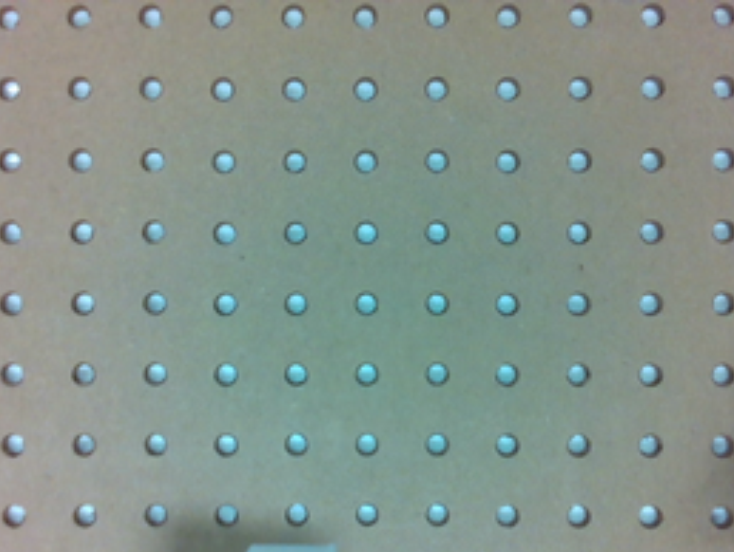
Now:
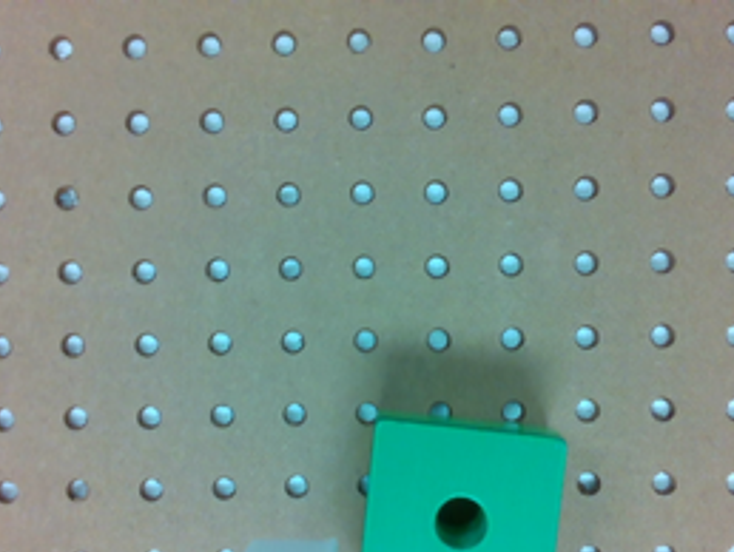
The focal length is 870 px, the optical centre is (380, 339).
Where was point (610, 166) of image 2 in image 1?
[389, 354]
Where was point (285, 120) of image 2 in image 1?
[83, 304]
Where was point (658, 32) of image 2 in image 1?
[435, 231]
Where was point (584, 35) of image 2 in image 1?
[367, 231]
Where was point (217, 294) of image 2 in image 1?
[12, 468]
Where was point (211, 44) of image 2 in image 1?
[13, 231]
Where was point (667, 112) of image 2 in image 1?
[442, 305]
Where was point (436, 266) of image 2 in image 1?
[226, 443]
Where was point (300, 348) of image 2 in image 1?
[92, 521]
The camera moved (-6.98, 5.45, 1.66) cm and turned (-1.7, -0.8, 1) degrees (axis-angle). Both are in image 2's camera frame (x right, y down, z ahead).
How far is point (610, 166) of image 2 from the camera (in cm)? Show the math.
Same point in image 1: (389, 354)
Lens distortion: small
Without the rotation = (389, 354) rotated by (1.7, 0.8, -1) degrees = (401, 328)
Shift in x = 401 − 610 = -209 px
Pixels from centre = 401 − 380 = 21 px
Depth = (focal length × move right − pixels from centre × move ahead) / shift = (870 × (-6.98) − 21 × 1.66) / (-209) = (-6072.6 − 34.86) / (-209) = -6107.46 / (-209) = 29.2 cm
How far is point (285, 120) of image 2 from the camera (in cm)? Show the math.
Same point in image 1: (83, 304)
Lens distortion: small
Without the rotation = (83, 304) rotated by (1.7, 0.8, -1) degrees = (95, 283)
Shift in x = 95 − 285 = -190 px
Pixels from centre = 95 − 380 = -285 px
Depth = (focal length × move right − pixels from centre × move ahead) / shift = (870 × (-6.98) − (-285) × 1.66) / (-190) = (-6072.6 − (-473.1)) / (-190) = -5599.5 / (-190) = 29.5 cm
